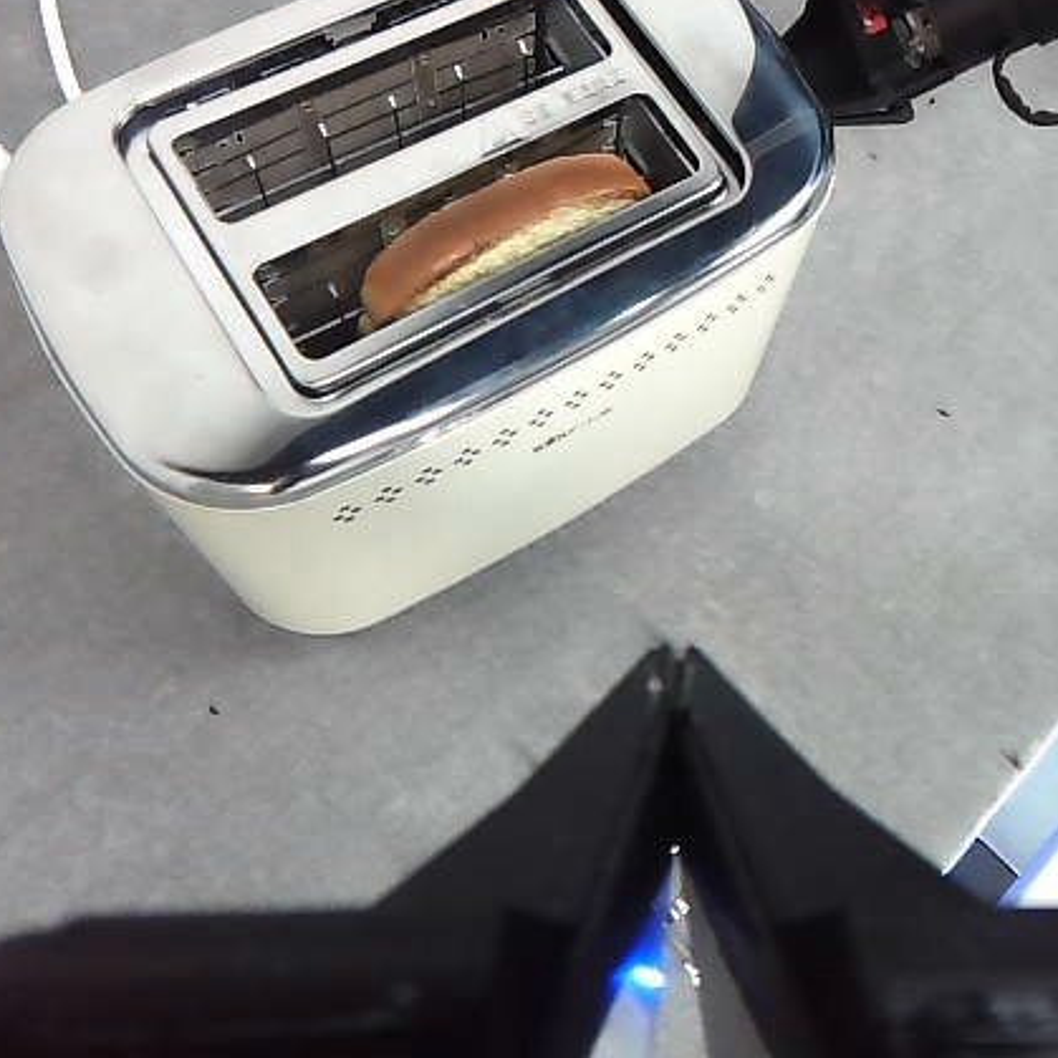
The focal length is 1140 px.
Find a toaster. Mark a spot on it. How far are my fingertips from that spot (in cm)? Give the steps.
Where the fingertips would meet: at (682, 728), depth ≈ 12.3 cm
Toaster: at (195, 213), depth ≈ 34.3 cm
Forward = object depth − fingertip depth = 34.3 − 12.3 = 22.0 cm
Right of the fingertips ≈ -14.3 cm
Down from the fingertips ≈ -10.1 cm
Distance = √(forward² + right² + down²) = √(22.0² + (-14.3)² + (-10.1)²) = 28.1 cm
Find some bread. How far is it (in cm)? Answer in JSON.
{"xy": [488, 231], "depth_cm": 33.8}
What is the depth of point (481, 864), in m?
0.084
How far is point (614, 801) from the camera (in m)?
0.093
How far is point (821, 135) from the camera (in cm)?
38.3
